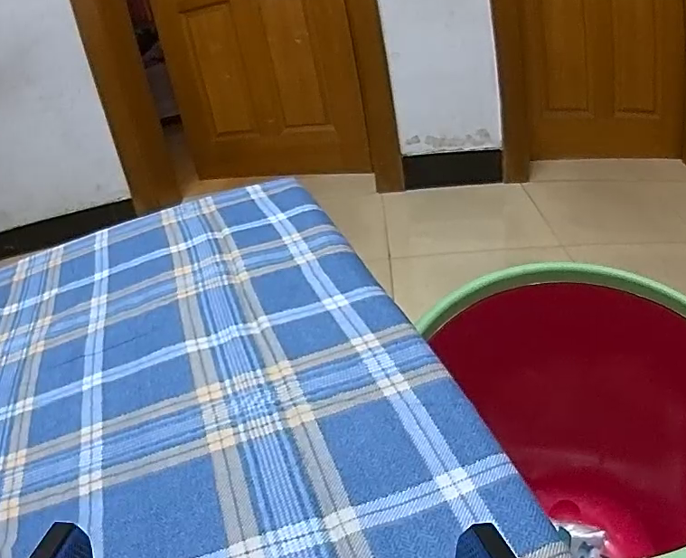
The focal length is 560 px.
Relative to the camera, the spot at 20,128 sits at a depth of 1.8 m.
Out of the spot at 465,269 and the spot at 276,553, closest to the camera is the spot at 276,553.
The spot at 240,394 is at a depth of 0.3 m.
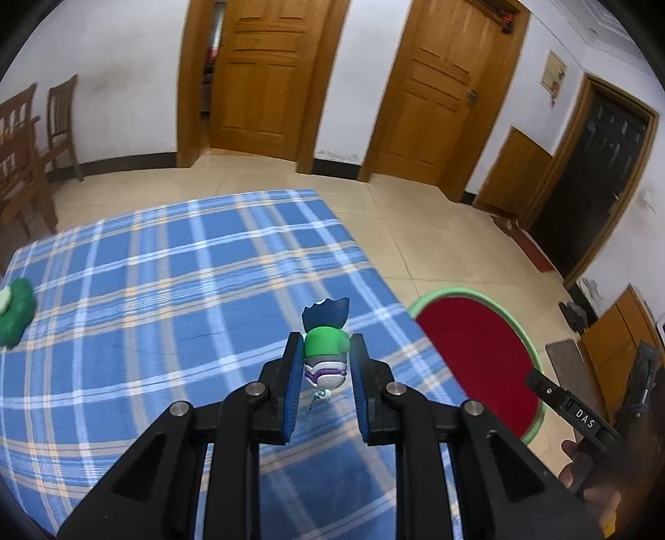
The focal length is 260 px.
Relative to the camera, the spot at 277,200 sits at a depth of 0.4 m.
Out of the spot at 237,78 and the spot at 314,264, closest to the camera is the spot at 314,264.
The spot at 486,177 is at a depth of 1.9 m.
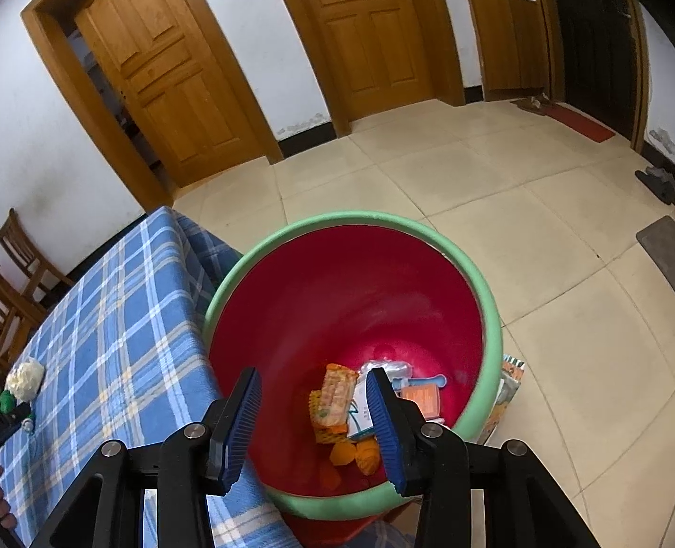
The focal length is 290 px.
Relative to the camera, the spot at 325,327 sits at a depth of 0.4 m.
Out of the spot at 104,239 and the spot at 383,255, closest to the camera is the spot at 383,255.
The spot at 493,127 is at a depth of 1.4 m.
